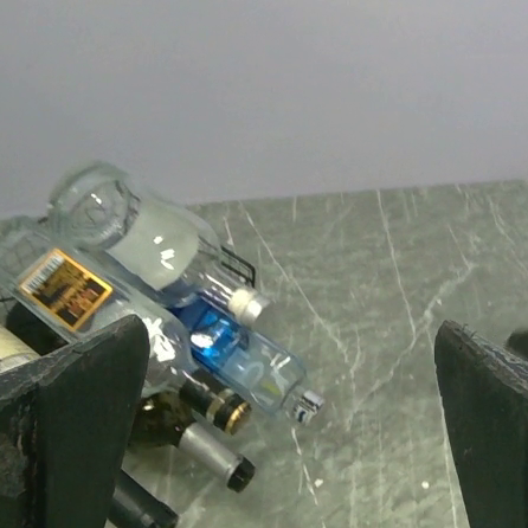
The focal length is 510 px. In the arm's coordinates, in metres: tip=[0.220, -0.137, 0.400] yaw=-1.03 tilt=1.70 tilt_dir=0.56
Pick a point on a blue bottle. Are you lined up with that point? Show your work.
Blue bottle: at (258, 368)
Where the gripper would land if lowered vertically: below the picture
Gap right in the picture ~ 0.012 m
Gap up in the picture ~ 0.207 m
Picture right, in the arm's axes = (cos(yaw), sin(yaw)) = (cos(-1.03), sin(-1.03)) = (0.515, -0.857)
Picture up, in the arm's axes = (-sin(yaw), cos(yaw)) = (0.857, 0.515)
Move = gap right * picture right + gap up * picture up = 0.012 * (0.515, -0.857) + 0.207 * (0.857, 0.515) = (0.184, 0.096) m
New position = tip + move = (0.220, -0.137) + (0.184, 0.096) = (0.404, -0.041) m
Distance to move = sqrt(0.184**2 + 0.096**2) = 0.208 m
Lined up (within 0.02 m)? 0.208 >= 0.02, so no
